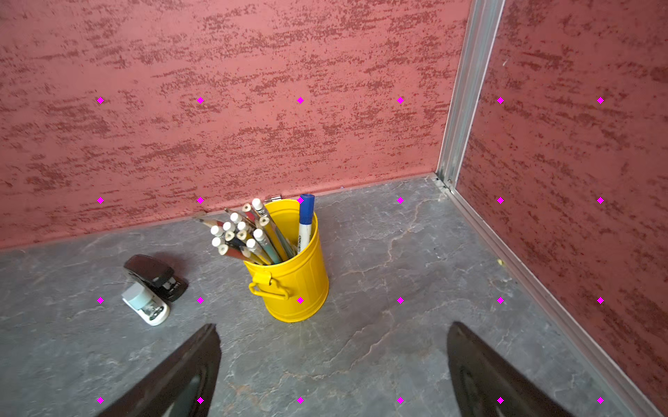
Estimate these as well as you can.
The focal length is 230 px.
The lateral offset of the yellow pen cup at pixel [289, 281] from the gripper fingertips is 4.3 centimetres to the left.
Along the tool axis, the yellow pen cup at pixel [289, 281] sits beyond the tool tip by 12.3 centimetres.
